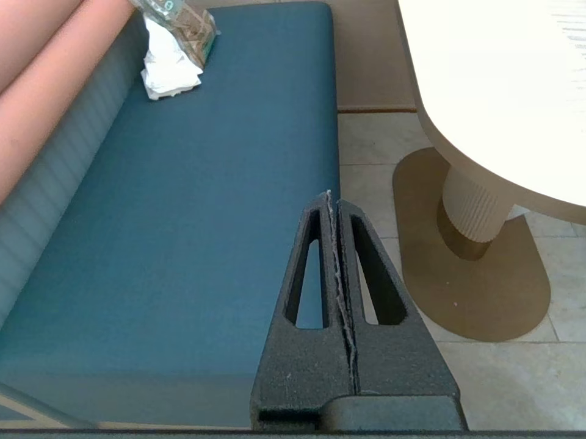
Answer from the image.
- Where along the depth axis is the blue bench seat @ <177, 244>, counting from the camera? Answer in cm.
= 62.2
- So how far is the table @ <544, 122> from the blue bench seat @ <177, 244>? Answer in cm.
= 50.0
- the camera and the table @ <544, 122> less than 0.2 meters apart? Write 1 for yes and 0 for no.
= 0
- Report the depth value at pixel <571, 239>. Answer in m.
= 1.094
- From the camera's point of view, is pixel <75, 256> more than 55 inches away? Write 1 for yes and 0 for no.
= 0
